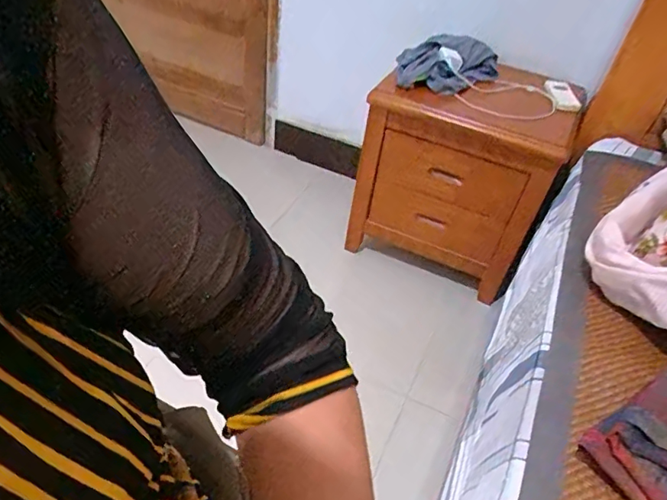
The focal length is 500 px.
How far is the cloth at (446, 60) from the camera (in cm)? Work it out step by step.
Edges: (396, 63), (497, 63)
Real span: about 27.4 cm
Span in pixels = 497 - 396 = 101 px
Distance from the camera = focal length * real span / span in pixels = 500 * 27.4 / 101 = 135.6 cm
